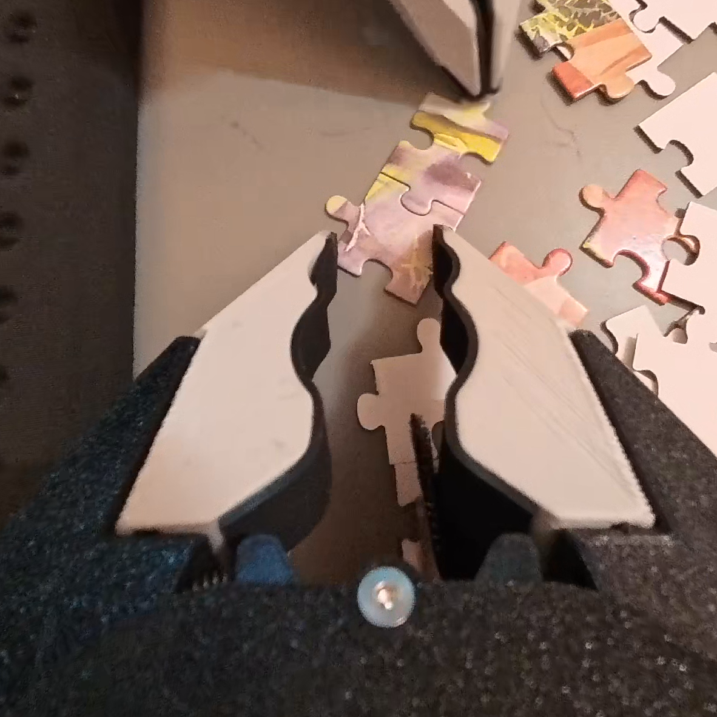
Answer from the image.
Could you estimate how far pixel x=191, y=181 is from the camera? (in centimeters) approx. 15.8 cm
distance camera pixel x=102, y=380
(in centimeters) approx. 14.4 cm
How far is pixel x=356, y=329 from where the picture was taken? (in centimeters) approx. 15.1 cm
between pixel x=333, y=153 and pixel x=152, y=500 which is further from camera pixel x=333, y=153
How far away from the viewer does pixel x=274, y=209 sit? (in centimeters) approx. 15.5 cm
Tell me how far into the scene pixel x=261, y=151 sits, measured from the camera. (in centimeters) approx. 15.7 cm
